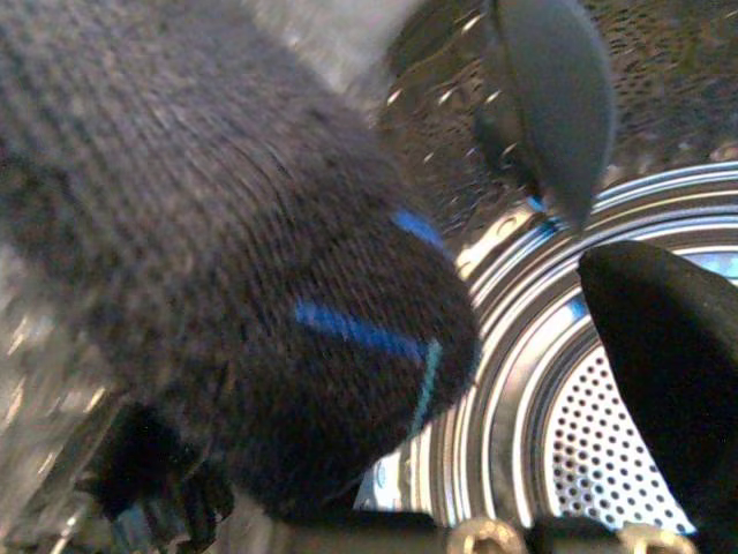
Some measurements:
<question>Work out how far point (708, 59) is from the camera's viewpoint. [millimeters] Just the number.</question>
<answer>396</answer>
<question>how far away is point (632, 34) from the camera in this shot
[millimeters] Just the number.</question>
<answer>384</answer>
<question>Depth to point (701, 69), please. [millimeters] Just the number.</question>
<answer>402</answer>
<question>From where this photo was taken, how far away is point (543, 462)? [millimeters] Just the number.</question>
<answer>475</answer>
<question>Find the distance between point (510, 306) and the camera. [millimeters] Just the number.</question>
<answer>495</answer>
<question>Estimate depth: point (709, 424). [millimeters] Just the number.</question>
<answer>69</answer>
